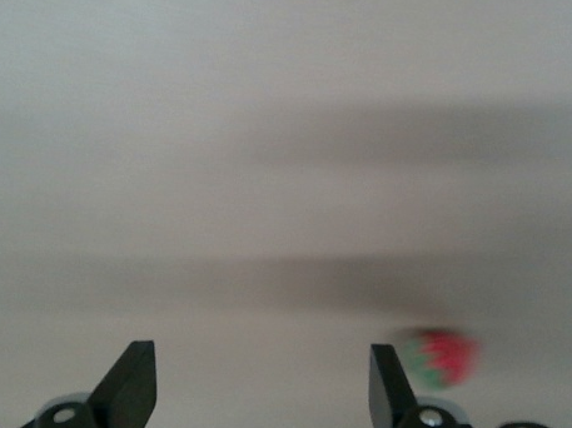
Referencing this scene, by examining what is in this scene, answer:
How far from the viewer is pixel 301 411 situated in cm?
29.6

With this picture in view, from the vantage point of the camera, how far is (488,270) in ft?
0.853

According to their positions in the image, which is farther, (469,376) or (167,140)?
(469,376)

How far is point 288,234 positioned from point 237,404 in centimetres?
11.4

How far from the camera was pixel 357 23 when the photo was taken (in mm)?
225

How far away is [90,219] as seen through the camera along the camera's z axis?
0.267m

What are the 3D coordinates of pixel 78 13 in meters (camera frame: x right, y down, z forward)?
(-0.102, -0.098, 0.233)

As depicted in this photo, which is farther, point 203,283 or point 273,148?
point 203,283

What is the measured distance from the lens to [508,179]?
244 millimetres

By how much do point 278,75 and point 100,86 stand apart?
0.297ft

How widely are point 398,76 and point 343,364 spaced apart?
16.4cm

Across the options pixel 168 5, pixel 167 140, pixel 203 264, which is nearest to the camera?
pixel 168 5

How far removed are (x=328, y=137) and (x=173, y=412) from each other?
0.192 meters

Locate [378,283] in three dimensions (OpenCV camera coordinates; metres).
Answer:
(0.051, 0.038, 0.267)

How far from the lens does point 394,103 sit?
0.236m

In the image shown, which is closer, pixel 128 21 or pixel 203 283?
pixel 128 21

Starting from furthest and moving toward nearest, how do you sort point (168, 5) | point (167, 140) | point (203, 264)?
point (203, 264) > point (167, 140) > point (168, 5)

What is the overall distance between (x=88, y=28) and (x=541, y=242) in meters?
0.256

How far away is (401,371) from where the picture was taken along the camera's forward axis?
0.445 feet

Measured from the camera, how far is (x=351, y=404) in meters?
0.292

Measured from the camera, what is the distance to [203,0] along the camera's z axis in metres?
0.227

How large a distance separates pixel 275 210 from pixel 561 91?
15.4cm

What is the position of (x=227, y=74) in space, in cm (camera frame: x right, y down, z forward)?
(-2.9, -6.9, 23.7)
